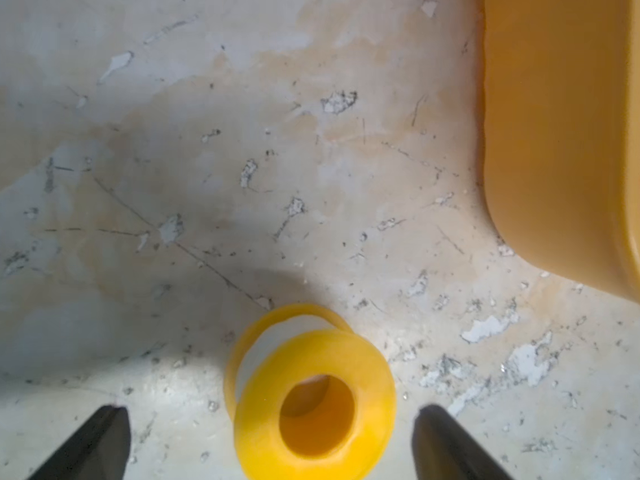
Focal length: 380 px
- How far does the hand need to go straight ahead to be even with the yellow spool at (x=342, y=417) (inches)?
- About 0.9 inches.
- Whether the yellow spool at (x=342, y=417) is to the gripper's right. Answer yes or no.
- yes
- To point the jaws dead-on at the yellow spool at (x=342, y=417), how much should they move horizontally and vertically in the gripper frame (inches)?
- Right 0.8 inches / down 1.2 inches.
